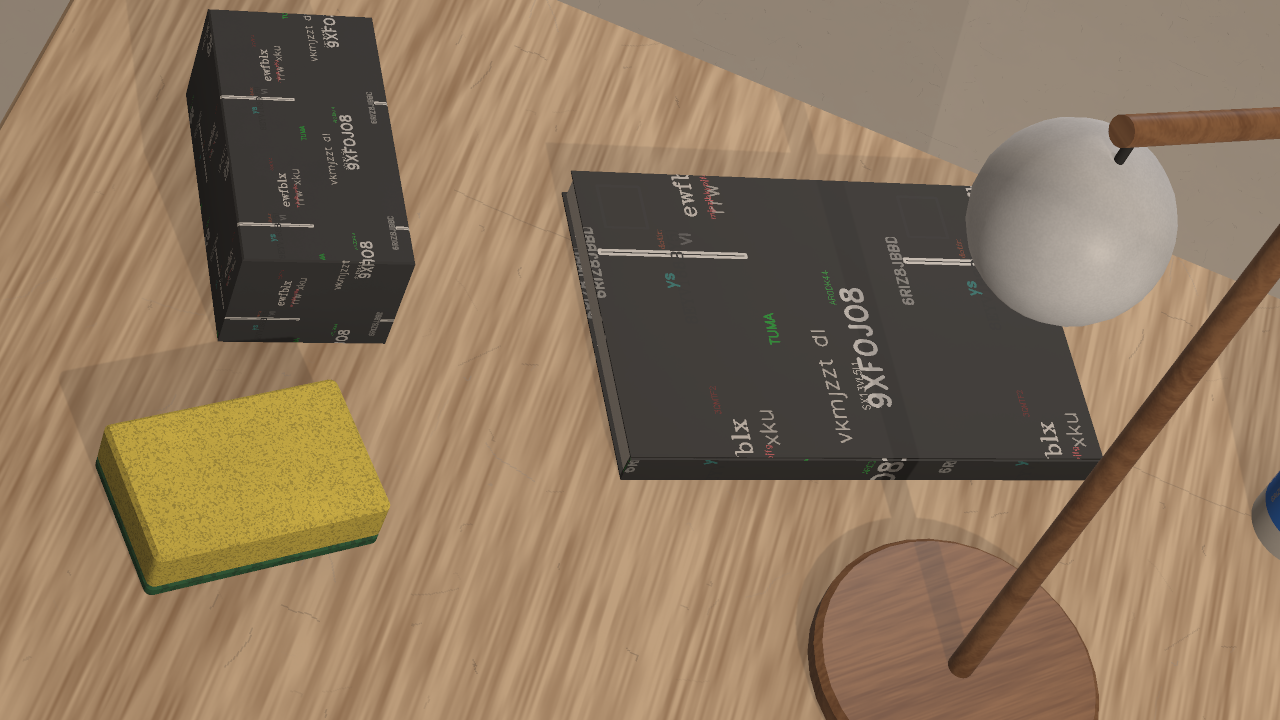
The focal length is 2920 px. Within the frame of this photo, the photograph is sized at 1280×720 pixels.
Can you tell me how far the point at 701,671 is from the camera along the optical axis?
4.090 feet

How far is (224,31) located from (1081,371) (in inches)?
17.32

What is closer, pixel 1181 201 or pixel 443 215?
pixel 443 215

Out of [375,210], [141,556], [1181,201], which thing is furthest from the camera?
[1181,201]

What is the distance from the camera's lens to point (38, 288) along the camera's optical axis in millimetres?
1261

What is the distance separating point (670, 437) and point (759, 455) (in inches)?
1.63

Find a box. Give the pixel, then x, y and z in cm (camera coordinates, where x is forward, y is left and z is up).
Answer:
[297,179], at (125.7, 14.7, 7.8)

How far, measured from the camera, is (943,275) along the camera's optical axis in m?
1.394

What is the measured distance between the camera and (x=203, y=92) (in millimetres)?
1306

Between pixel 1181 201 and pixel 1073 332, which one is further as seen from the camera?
pixel 1181 201

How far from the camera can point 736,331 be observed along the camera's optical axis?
1337 millimetres

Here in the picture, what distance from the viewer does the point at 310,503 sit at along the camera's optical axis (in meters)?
1.203

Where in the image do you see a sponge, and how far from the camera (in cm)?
(240,485), 119.8 cm

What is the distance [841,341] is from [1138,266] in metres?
0.451

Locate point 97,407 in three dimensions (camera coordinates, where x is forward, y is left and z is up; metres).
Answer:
(1.235, 0.229, -0.020)

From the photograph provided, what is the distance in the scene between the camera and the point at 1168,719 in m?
1.304

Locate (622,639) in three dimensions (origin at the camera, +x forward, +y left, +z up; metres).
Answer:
(1.244, 0.007, -0.119)

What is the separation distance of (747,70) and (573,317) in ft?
4.722

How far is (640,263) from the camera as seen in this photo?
4.408 ft
